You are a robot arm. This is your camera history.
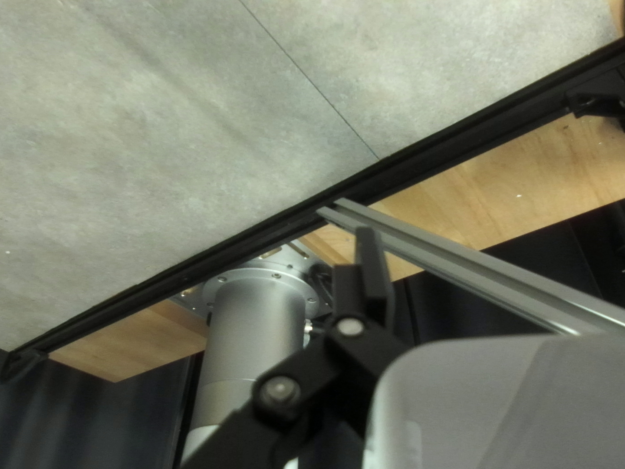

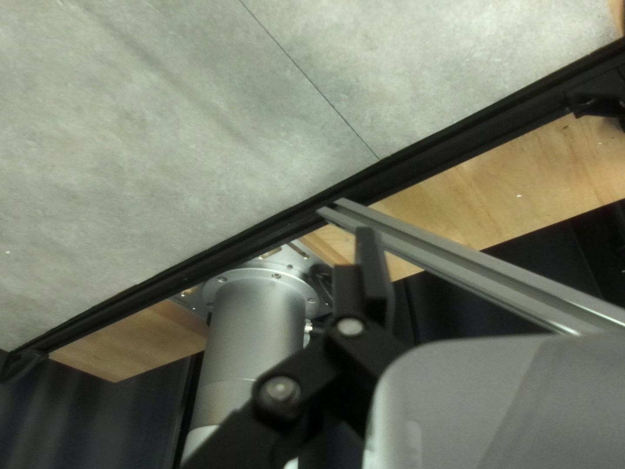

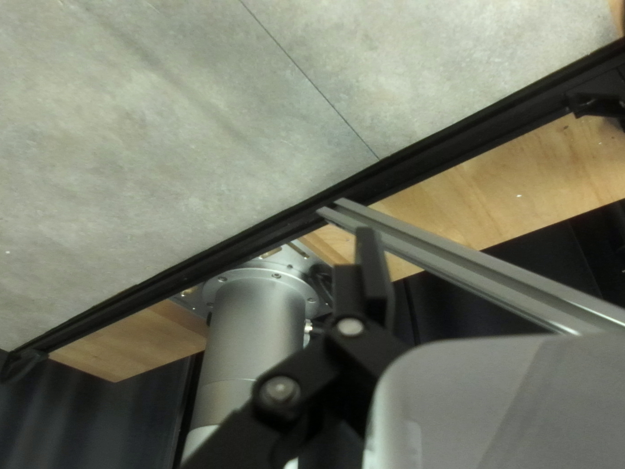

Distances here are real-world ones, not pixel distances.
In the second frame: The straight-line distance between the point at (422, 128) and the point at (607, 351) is twenty-seven centimetres.
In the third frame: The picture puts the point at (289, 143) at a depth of thirty-four centimetres.
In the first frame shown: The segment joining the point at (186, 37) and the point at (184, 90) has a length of four centimetres.
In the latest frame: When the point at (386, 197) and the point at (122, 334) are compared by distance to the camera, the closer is the point at (386, 197).
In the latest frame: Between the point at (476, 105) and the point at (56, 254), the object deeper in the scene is the point at (56, 254).
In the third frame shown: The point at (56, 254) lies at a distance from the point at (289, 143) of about twenty-eight centimetres.
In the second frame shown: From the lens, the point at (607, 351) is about eight centimetres away.
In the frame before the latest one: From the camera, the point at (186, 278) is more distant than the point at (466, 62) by seventeen centimetres.
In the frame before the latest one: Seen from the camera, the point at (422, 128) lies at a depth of thirty-three centimetres.
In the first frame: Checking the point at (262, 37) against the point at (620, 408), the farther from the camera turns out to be the point at (262, 37).
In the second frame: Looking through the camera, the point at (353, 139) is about thirty-four centimetres away.
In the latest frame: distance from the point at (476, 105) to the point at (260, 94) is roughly fourteen centimetres
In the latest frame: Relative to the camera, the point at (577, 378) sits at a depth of seven centimetres.
